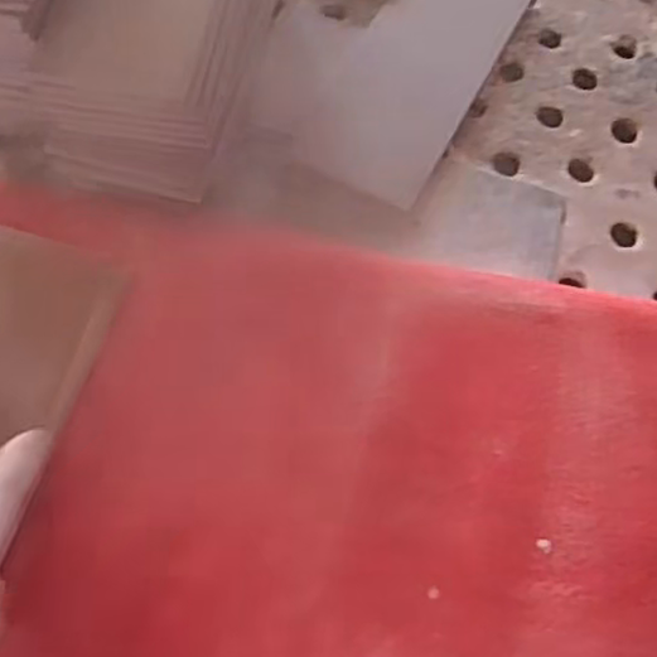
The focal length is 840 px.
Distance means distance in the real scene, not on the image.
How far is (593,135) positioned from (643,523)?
1.133ft

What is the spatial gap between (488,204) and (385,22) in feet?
0.70

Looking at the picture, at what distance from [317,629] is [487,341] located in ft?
0.73

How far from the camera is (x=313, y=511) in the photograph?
1.887 ft

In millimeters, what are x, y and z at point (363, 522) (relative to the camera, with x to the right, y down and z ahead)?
(23, 127, 576)

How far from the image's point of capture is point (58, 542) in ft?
1.83

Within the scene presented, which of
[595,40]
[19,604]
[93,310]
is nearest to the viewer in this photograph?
[19,604]

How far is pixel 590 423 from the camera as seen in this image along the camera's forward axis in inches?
23.25

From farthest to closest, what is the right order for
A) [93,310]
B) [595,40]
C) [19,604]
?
[595,40] → [93,310] → [19,604]

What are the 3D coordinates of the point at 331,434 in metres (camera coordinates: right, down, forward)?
(0.001, 0.071, 0.587)

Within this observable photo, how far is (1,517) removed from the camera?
53.7cm

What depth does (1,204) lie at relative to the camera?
67.5 centimetres

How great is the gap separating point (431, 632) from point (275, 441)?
0.509 ft

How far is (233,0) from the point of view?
654 millimetres

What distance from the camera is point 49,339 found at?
622mm

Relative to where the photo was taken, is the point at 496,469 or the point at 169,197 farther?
the point at 169,197

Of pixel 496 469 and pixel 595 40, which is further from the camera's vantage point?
pixel 595 40

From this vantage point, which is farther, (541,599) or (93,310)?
(93,310)

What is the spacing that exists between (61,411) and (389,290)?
0.25 m

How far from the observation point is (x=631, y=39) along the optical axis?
774 millimetres

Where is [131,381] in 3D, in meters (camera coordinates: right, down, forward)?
(-0.138, 0.036, 0.595)

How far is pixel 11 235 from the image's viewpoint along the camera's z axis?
660 millimetres

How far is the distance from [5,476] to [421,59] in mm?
501
